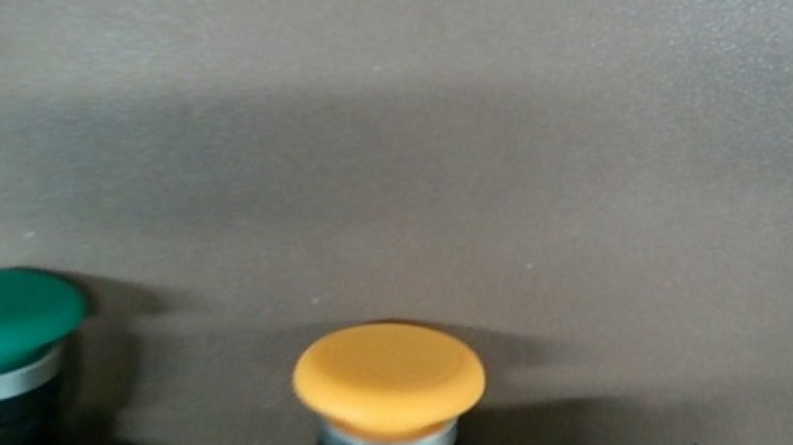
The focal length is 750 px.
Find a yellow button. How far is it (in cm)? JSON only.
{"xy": [385, 382], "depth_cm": 15.3}
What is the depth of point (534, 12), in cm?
16.1
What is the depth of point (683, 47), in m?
0.161
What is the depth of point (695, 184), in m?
0.164
